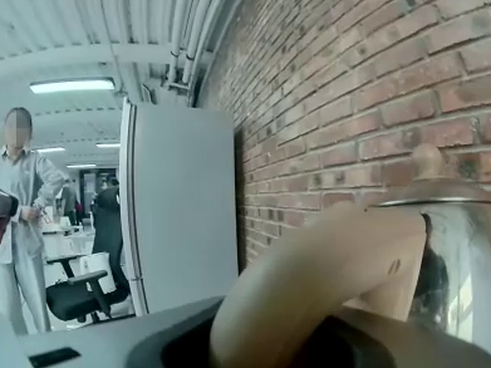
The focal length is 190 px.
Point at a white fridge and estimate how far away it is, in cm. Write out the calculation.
Location: (177, 153)
Edge pixels: (121, 209), (235, 205)
Size in pixels = √((235 − 121)² + (209 − 205)²) = 114 px
Real size ≈ 53.7 cm
Depth = focal length × real size / size in pixels = 190 × 53.7 / 114 = 89.5 cm
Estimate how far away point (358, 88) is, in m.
0.37
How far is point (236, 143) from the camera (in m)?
1.10
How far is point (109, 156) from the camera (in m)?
3.69
